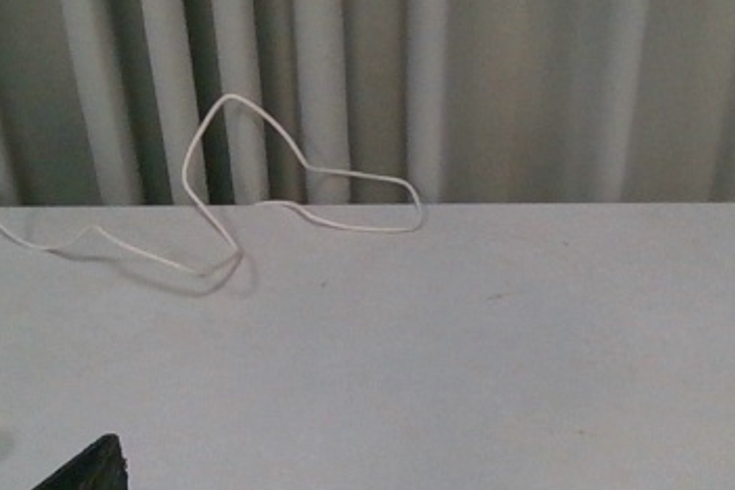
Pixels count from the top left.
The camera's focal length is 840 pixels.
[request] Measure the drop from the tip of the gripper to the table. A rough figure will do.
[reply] 20 centimeters
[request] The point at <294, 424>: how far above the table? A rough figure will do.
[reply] 0 centimeters
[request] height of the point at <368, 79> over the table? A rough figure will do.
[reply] 8 centimeters
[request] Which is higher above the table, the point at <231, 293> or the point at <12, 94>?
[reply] The point at <12, 94>
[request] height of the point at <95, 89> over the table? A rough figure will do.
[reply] 8 centimeters
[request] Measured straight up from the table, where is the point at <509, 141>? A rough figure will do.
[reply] 3 centimeters
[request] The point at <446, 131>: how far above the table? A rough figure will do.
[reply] 5 centimeters
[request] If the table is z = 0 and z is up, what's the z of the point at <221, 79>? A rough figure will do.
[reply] 9 centimeters
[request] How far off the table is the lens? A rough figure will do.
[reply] 27 centimeters
